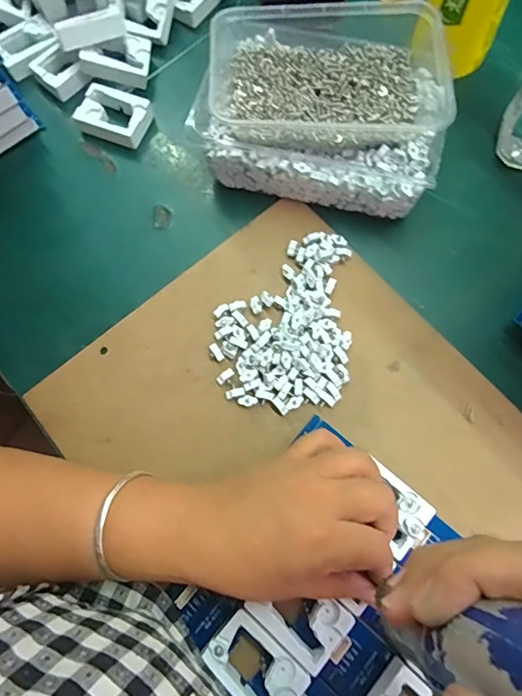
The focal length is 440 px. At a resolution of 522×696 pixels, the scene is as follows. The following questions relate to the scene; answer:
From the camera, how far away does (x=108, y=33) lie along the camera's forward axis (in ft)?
1.257

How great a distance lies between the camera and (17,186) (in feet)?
1.244

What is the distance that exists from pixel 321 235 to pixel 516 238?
6.12 inches

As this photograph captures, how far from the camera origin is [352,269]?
1.131ft

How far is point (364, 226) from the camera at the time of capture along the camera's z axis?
13.99 inches

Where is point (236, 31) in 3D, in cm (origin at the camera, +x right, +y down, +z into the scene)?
(-1.9, -25.0, 35.2)

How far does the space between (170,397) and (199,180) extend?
0.187 meters

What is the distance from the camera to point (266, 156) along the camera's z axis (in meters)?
0.328

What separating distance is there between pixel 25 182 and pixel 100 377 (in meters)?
0.190

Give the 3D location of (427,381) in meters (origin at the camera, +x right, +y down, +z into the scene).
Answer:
(0.121, 0.024, 0.322)

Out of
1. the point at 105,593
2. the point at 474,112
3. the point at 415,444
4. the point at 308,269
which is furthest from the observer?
the point at 474,112

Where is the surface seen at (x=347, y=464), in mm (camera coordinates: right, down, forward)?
(50, 68, 257)

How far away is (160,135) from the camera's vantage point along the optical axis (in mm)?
394

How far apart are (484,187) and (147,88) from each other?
30.8 centimetres

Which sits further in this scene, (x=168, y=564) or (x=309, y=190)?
(x=309, y=190)

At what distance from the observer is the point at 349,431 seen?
0.311 meters

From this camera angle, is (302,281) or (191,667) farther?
(302,281)

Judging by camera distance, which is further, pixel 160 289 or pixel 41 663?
pixel 160 289

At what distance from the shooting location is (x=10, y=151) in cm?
38.9

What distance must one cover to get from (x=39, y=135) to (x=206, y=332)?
24.0cm

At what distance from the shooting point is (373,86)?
1.110 feet

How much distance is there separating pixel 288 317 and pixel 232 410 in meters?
0.080

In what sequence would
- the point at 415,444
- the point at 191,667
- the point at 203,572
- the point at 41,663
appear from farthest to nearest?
the point at 415,444, the point at 203,572, the point at 191,667, the point at 41,663
